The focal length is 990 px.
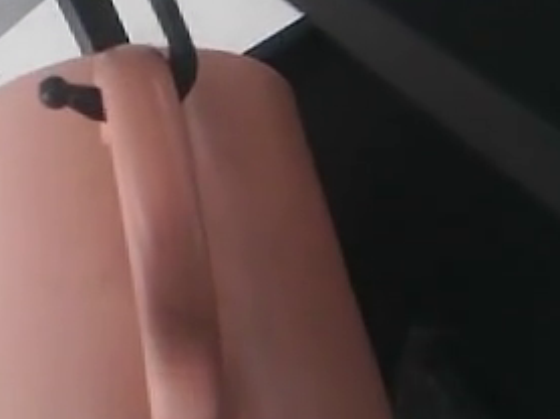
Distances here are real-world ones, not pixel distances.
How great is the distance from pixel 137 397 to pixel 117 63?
0.055m

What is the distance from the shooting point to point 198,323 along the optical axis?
149 mm

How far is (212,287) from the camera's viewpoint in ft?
0.498

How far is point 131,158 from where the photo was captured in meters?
0.151

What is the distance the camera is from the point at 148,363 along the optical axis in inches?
5.95

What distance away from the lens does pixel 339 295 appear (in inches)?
7.71

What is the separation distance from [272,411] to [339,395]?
0.60 inches

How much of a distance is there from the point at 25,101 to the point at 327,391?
0.077m

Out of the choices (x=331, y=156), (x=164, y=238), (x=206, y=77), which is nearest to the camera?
(x=164, y=238)

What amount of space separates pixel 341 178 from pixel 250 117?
0.106 m

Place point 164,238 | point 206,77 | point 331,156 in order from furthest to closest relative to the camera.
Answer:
point 331,156
point 206,77
point 164,238

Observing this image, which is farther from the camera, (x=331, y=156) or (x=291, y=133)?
(x=331, y=156)

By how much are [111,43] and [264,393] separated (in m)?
0.099

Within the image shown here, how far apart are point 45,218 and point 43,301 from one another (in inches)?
0.58

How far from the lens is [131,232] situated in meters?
0.149

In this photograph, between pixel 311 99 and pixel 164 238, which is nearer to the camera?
pixel 164 238

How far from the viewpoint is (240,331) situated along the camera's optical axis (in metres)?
0.172

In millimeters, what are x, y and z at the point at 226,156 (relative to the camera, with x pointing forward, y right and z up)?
(186, -10, 10)

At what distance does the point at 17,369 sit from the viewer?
17.2cm

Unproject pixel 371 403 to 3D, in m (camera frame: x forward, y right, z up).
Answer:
(0.186, 0.016, -0.035)

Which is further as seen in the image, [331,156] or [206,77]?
[331,156]

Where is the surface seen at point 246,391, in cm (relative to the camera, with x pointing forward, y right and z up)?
(16.9, -0.6, -3.0)

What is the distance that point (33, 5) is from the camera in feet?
2.546
